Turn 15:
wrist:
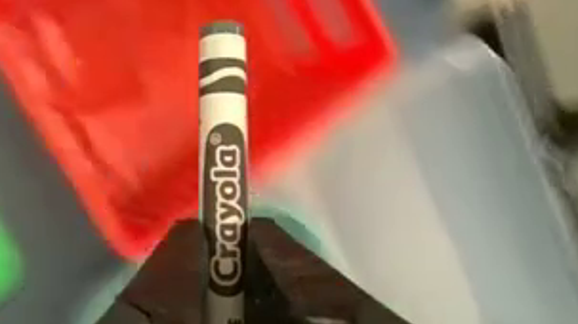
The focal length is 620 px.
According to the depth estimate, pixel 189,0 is 28.5 centimeters from the camera.
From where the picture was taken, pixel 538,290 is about 35.4 centimeters away.
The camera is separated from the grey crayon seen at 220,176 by 10.4 centimeters.
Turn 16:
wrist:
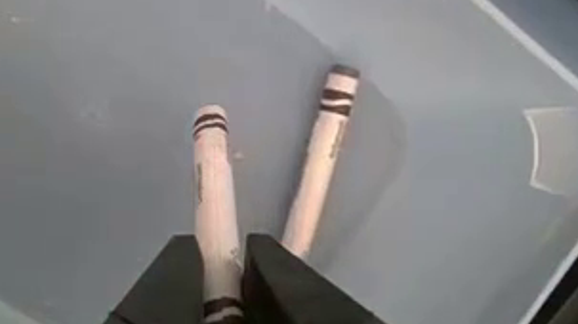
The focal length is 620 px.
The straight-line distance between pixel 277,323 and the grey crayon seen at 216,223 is 3.8 centimeters.
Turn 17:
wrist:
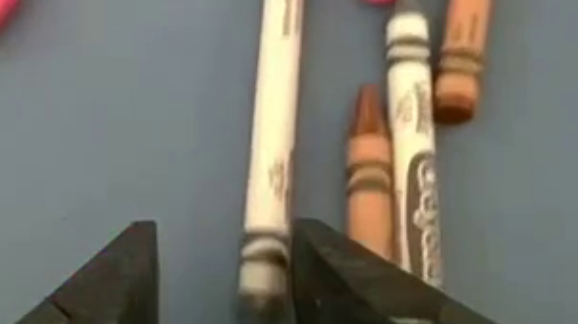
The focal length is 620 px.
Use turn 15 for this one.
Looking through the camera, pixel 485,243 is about 36.4 centimeters away.
